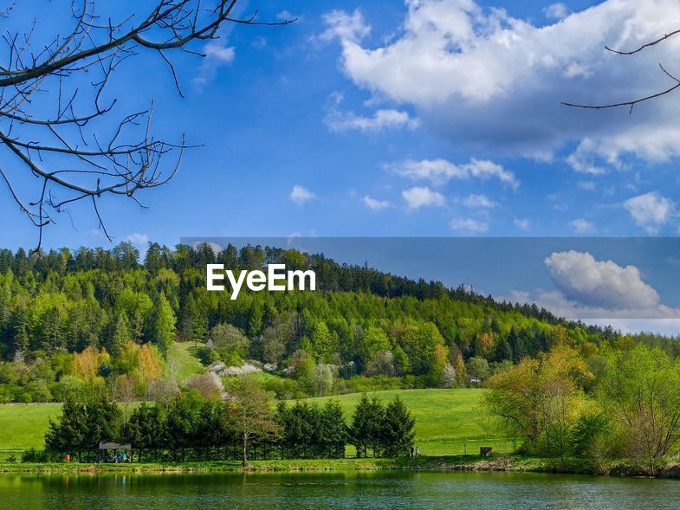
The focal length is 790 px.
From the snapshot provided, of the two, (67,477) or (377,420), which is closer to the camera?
(67,477)

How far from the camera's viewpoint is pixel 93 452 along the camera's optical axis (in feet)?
253

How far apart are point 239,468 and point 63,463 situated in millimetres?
16069

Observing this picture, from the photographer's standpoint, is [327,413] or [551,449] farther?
[327,413]

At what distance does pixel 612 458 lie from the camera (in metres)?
59.7

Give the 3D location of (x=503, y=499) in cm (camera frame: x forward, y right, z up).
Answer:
(4042, 849, -1268)

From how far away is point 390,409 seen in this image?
77607 mm

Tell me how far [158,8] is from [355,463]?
2839 inches

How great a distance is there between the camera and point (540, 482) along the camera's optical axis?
51.7 meters

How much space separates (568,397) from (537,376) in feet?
10.6

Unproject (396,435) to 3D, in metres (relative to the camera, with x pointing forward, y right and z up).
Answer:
(77.28, 5.57, -17.92)

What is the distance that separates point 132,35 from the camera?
14.0 ft

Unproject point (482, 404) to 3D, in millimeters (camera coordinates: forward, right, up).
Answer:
(72018, 13077, -13832)

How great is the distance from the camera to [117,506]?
125 ft

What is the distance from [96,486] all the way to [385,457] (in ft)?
105

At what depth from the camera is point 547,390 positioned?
225ft

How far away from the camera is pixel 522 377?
70757 mm

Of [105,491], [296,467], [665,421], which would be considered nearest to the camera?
[105,491]

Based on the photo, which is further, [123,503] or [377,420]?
[377,420]

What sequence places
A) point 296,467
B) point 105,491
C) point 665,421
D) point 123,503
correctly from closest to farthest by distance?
point 123,503 < point 105,491 < point 665,421 < point 296,467

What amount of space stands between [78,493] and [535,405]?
40.0 meters

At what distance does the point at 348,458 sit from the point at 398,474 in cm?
1430

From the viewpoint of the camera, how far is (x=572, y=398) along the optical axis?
68.8 m
